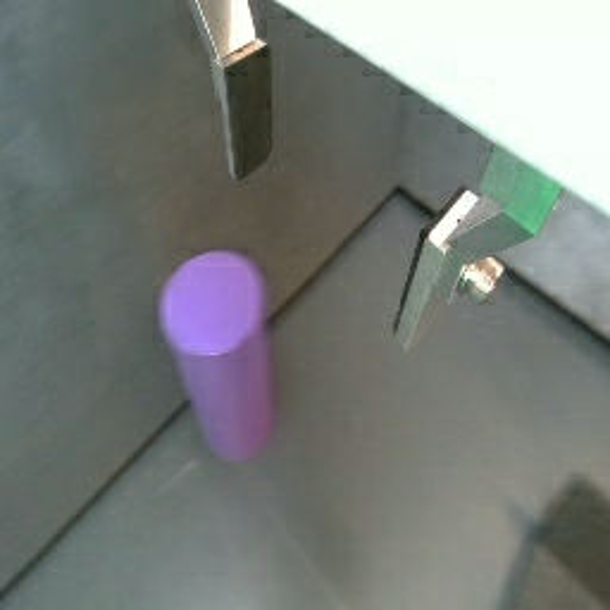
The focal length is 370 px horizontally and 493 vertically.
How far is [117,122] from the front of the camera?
0.771 feet

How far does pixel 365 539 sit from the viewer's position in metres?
0.229

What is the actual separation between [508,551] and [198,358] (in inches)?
8.14

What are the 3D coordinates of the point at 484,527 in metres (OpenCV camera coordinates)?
(0.118, 0.104, 0.233)

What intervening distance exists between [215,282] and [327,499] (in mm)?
129

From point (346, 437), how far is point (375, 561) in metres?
0.061

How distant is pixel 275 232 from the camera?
11.74 inches

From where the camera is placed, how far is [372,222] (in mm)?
360

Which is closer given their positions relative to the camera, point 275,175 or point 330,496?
point 330,496

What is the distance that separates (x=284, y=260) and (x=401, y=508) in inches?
6.34

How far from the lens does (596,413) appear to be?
27.1 cm

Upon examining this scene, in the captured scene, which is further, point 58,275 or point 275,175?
point 275,175

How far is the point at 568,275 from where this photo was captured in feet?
1.003

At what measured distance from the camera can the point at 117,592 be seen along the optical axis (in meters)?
0.214

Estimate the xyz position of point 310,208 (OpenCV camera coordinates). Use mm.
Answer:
(11, -63, 316)

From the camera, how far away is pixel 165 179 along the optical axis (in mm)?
251

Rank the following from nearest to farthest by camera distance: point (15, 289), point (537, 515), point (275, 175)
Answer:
point (15, 289), point (537, 515), point (275, 175)

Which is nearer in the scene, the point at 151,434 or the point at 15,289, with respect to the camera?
the point at 15,289

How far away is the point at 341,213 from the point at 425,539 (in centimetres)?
20.5

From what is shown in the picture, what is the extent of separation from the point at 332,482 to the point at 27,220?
218 mm

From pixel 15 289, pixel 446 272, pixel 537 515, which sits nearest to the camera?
pixel 446 272

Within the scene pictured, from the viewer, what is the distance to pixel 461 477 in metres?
0.248

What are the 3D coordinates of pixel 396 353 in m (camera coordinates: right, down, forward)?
(0.077, 0.027, 0.292)
